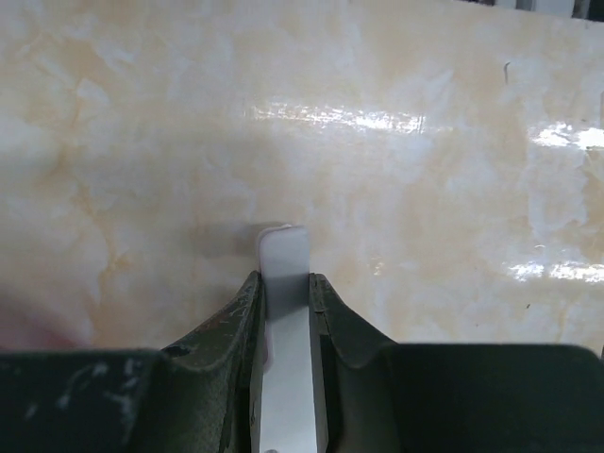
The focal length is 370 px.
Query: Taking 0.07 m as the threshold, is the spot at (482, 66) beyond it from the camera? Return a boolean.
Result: True
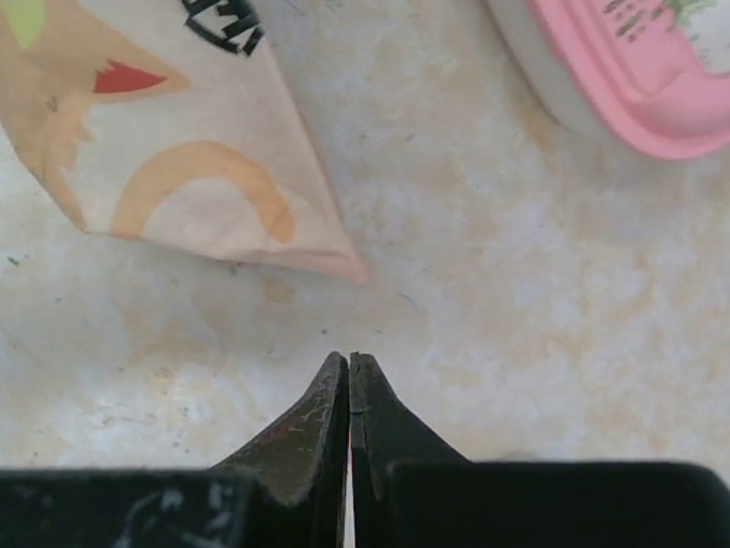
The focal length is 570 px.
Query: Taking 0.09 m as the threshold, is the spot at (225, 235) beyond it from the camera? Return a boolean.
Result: True
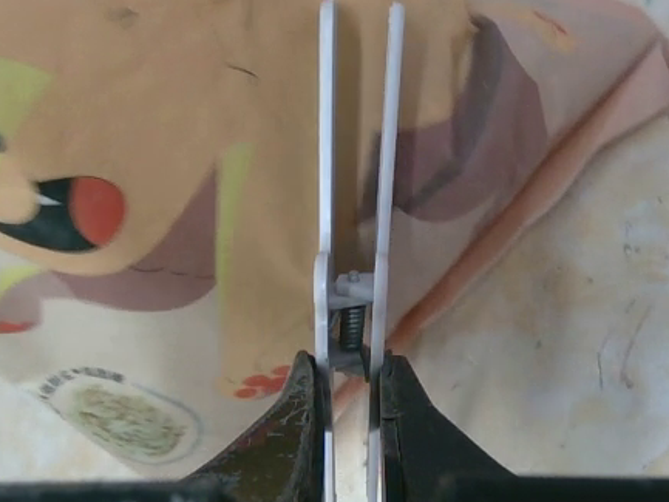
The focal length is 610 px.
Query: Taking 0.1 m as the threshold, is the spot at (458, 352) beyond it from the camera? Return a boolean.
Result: True
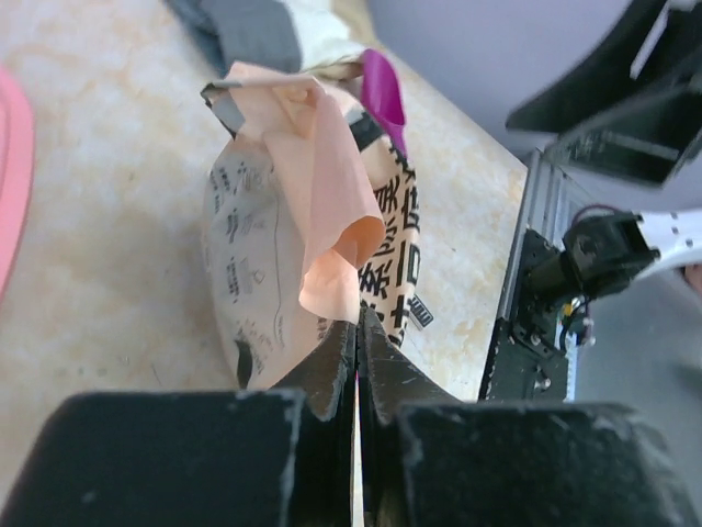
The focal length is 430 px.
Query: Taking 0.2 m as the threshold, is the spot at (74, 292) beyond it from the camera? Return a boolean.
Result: True
